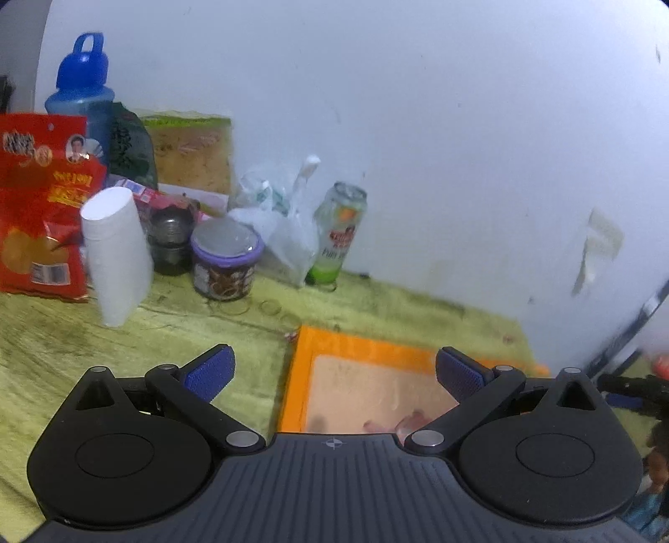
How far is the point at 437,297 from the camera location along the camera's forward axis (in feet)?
2.025

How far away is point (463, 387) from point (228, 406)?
27.7 cm

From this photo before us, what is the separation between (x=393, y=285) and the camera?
0.598 meters

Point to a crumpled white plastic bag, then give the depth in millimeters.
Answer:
(284, 230), 423 millimeters

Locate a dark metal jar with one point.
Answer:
(169, 238)

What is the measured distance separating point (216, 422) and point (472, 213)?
1.765 feet

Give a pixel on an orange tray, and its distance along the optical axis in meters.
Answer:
(293, 376), 0.312 meters

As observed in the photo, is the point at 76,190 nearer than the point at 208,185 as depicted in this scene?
Yes

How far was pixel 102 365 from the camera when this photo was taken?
0.279 m

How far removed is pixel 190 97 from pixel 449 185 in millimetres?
440

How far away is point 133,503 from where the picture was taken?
36 mm

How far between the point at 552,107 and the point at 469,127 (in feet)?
0.570

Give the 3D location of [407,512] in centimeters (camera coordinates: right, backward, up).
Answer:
(1.2, -4.1, -4.0)

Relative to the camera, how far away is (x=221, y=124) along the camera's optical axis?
42.2cm

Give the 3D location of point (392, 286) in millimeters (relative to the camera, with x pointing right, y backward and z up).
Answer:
(109, -595, -19)

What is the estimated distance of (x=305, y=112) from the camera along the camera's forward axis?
16.55 inches

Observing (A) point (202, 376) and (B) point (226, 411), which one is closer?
(A) point (202, 376)

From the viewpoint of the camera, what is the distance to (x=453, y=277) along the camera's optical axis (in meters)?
0.589

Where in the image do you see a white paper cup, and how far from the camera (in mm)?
[117, 259], 288 mm

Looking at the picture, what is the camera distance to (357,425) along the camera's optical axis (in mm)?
287

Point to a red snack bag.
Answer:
[42, 201]

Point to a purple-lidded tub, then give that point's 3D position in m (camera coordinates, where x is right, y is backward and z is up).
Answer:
(226,261), at (-0.136, -0.380, 0.019)
